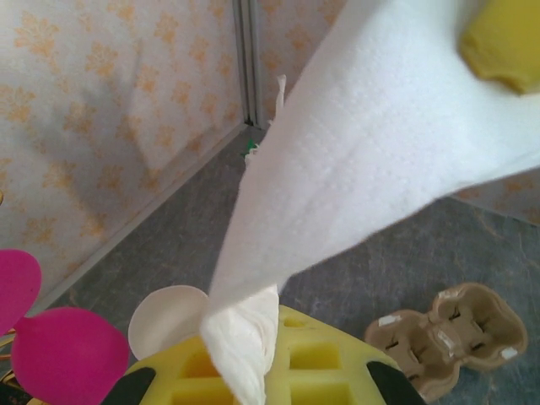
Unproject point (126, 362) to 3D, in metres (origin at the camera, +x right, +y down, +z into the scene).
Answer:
(-0.145, 0.165, 0.340)

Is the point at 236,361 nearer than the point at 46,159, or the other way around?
the point at 236,361

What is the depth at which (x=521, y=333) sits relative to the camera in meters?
0.43

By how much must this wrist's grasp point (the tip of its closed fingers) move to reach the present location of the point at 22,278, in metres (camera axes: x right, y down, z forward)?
(-0.170, 0.018, 0.134)

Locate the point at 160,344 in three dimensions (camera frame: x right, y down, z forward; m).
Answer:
(-0.103, 0.139, 0.324)

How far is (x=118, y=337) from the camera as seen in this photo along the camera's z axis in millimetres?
338

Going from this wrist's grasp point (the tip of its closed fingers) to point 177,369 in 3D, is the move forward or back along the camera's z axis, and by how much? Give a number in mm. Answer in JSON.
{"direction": "back", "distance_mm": 32}

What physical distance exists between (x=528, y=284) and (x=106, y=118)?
2.468 ft

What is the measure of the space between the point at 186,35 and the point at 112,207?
358mm

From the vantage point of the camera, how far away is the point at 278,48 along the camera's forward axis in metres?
0.75

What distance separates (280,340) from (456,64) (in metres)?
0.07

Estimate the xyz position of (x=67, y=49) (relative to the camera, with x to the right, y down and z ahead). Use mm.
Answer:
(-278, -216, 461)

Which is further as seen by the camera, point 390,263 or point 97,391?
point 390,263

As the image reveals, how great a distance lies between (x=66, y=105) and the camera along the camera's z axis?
0.49m

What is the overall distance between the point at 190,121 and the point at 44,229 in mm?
357

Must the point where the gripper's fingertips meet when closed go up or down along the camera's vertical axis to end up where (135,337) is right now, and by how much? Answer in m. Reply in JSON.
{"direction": "down", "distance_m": 0.099}

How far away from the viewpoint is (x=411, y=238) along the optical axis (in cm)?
61.1

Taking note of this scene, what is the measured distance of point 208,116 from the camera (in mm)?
783

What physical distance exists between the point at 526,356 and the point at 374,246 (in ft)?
0.85

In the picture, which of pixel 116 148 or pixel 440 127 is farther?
pixel 116 148

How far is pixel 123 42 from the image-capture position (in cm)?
52.8

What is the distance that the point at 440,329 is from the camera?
0.43 metres

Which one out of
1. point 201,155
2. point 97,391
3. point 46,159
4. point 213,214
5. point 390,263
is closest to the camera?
point 97,391

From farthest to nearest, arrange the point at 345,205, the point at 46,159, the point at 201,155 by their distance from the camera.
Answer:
the point at 201,155 > the point at 46,159 > the point at 345,205

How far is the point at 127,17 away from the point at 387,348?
63.1 centimetres

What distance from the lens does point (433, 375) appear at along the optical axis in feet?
1.36

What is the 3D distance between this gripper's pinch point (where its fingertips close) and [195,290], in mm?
283
